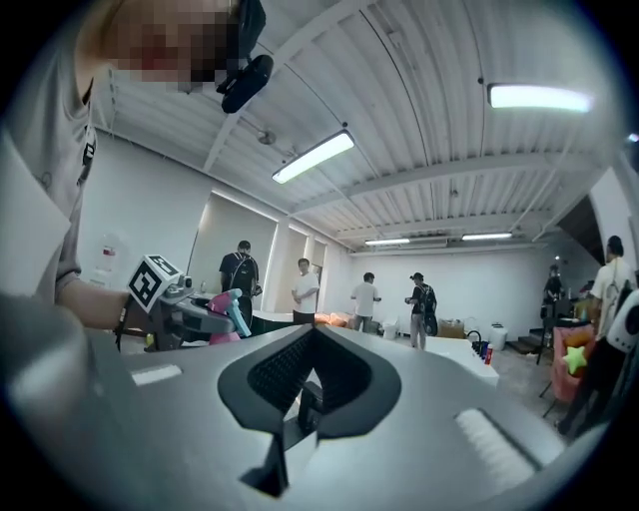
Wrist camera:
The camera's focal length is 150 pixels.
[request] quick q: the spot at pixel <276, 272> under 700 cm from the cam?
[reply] Yes.
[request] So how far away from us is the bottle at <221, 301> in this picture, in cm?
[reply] The bottle at <221, 301> sits about 21.2 cm away.
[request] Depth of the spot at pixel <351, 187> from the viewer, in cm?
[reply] About 231.5 cm.
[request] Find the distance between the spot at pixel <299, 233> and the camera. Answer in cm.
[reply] About 381.9 cm from the camera.
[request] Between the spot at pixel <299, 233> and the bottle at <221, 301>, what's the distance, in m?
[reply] About 3.669 m, straight-line.
